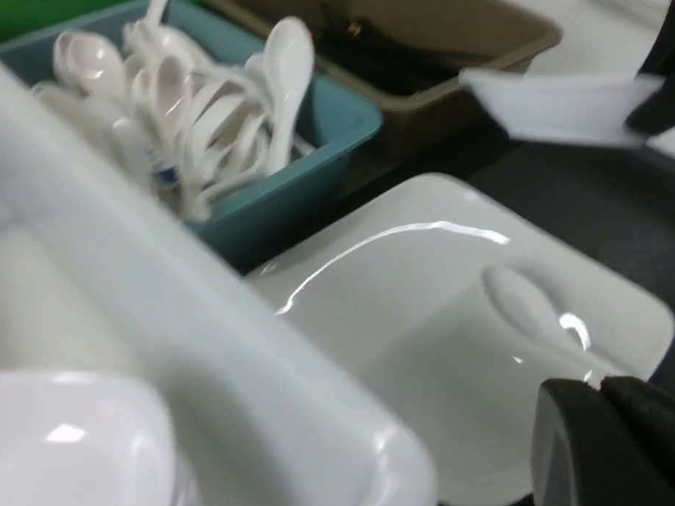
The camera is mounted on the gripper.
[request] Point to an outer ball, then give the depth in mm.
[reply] Outer ball not found.
